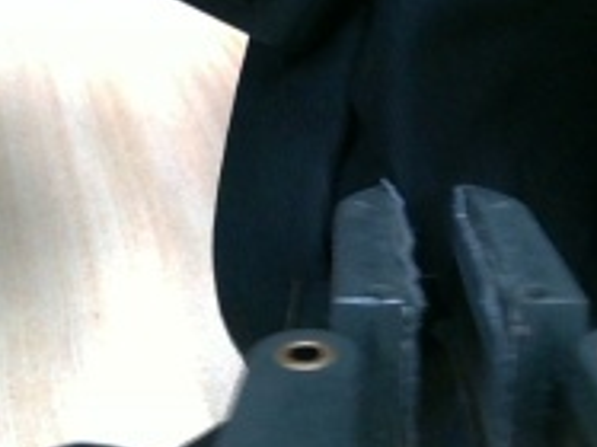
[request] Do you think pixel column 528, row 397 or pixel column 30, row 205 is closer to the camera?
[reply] pixel column 528, row 397
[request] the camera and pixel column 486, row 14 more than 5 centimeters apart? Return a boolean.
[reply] true
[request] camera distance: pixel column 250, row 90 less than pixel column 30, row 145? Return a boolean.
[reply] true
